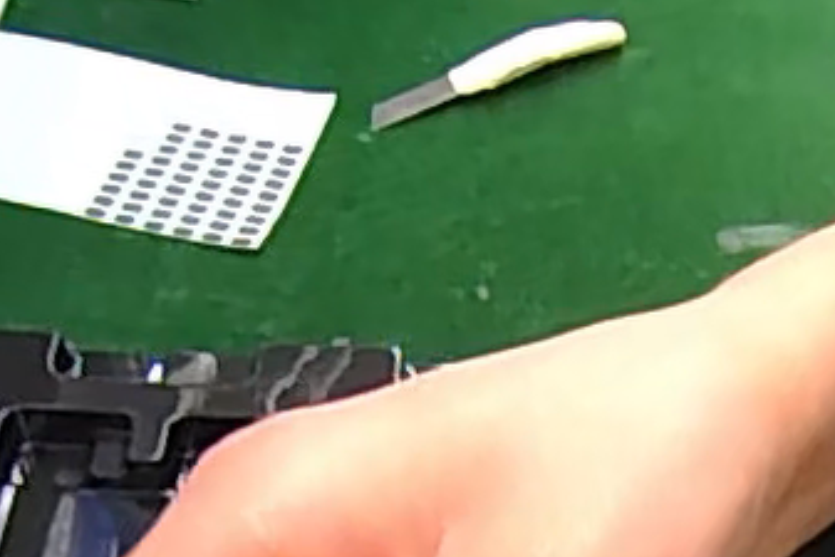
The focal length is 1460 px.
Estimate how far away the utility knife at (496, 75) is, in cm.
45.4
